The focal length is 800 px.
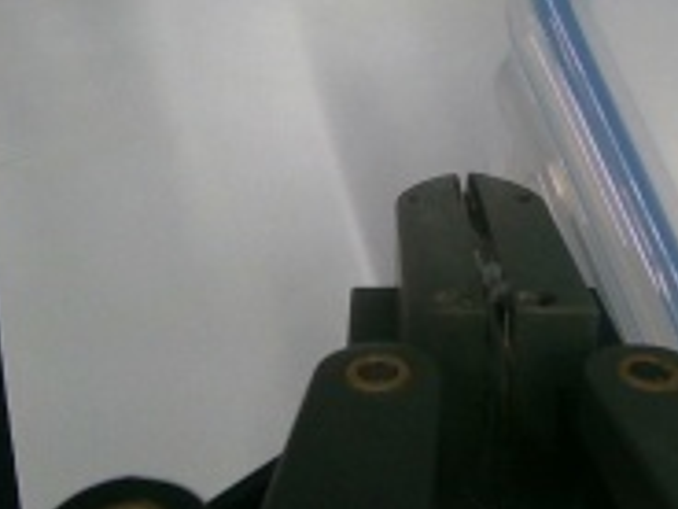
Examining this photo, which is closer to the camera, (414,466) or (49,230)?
(414,466)

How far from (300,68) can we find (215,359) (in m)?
0.061

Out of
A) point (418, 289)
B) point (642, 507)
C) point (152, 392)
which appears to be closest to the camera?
point (642, 507)

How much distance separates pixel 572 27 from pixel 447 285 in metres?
0.099

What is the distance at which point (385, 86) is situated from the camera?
0.164m

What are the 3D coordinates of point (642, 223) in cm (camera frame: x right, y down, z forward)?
(6.1, -0.6, 15.7)

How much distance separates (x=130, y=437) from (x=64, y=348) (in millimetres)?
21

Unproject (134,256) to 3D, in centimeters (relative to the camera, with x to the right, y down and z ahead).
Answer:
(-3.9, 0.0, 15.7)

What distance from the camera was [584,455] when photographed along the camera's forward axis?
73mm

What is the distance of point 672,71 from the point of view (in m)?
0.162

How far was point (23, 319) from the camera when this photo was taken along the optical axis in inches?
6.08

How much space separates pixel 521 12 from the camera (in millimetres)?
165

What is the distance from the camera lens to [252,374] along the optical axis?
151 millimetres

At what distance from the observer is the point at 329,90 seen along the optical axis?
0.164 metres

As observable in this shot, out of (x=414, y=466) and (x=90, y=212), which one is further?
(x=90, y=212)

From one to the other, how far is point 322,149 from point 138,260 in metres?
0.041

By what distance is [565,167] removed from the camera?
0.519ft

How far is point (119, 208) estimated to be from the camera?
15.9 cm

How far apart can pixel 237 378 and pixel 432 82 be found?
70 mm

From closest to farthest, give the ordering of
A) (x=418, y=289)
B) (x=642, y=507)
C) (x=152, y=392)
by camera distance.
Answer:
(x=642, y=507), (x=418, y=289), (x=152, y=392)

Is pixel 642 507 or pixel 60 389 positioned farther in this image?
pixel 60 389

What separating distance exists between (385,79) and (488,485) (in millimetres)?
102

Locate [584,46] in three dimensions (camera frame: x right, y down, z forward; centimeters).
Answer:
(5.1, -4.3, 16.1)
